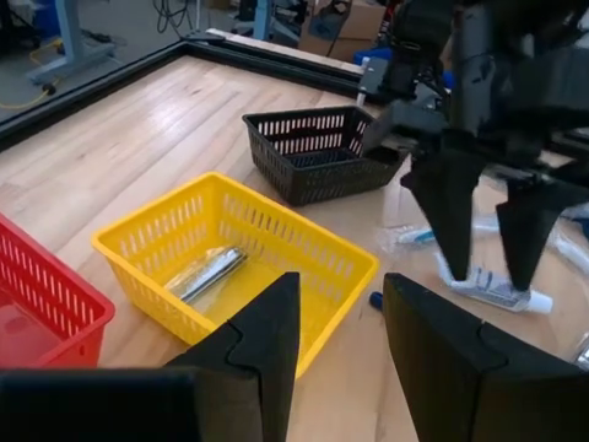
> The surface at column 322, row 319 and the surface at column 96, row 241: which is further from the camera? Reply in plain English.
Of the pair the surface at column 322, row 319 and the surface at column 96, row 241, the one farther out is the surface at column 322, row 319.
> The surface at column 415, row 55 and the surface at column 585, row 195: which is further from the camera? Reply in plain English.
Of the pair the surface at column 415, row 55 and the surface at column 585, row 195, the one farther out is the surface at column 415, row 55.
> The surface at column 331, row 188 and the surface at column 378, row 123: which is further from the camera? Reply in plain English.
Of the pair the surface at column 331, row 188 and the surface at column 378, row 123, the one farther out is the surface at column 331, row 188.
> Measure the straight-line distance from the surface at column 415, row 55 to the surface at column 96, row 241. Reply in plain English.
Measured in 3D, the distance from the surface at column 415, row 55 to the surface at column 96, row 241 is 0.539 meters.
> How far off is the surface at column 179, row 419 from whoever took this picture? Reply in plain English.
From the lens, the surface at column 179, row 419 is about 0.036 meters away.
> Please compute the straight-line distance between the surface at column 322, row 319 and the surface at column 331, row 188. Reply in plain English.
The estimated distance from the surface at column 331, row 188 to the surface at column 322, row 319 is 0.149 meters.
